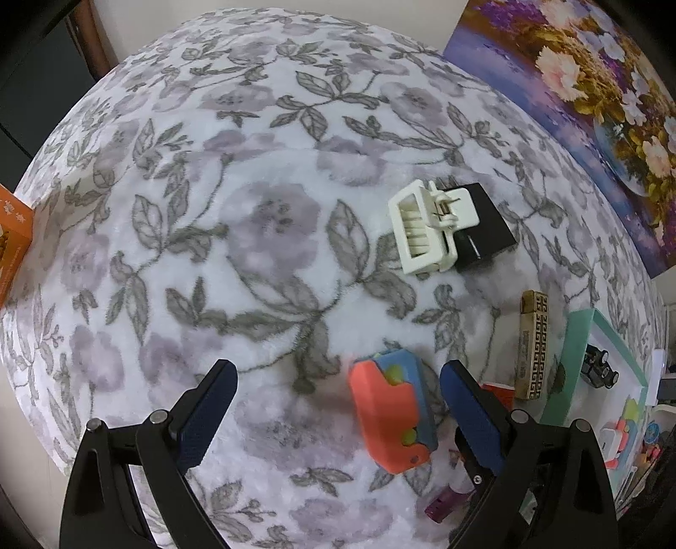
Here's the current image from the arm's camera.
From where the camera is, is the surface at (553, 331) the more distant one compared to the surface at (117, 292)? Yes.
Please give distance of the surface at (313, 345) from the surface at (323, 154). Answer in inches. 4.9
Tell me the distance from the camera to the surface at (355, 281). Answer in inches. 6.1
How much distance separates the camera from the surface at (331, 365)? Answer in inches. 5.6
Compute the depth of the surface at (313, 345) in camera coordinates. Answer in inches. 5.7
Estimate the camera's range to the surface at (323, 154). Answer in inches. 6.3
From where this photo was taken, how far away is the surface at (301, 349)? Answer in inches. 5.6
